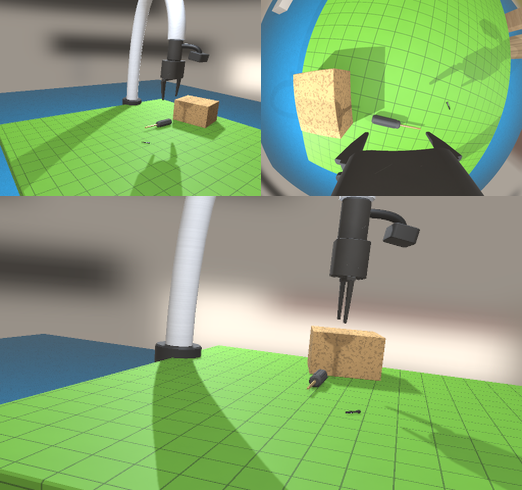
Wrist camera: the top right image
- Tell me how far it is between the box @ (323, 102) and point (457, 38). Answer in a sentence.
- A straight line from the box @ (323, 102) to point (457, 38) would be 0.34 meters long.
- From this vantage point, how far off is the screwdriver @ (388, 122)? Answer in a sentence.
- The screwdriver @ (388, 122) has a depth from the camera of 0.22 meters.
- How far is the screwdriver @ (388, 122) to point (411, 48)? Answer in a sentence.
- The Euclidean distance from the screwdriver @ (388, 122) to point (411, 48) measures 0.17 meters.
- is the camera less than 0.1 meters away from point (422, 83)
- No
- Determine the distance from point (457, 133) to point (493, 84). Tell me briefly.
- The distance of point (457, 133) from point (493, 84) is about 0.22 meters.
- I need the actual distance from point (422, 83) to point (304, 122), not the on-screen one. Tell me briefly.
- The estimated distance from point (304, 122) to point (422, 83) is 0.28 meters.
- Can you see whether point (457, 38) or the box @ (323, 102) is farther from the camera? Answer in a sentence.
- Checking point (457, 38) against the box @ (323, 102), the farther from the camera turns out to be point (457, 38).
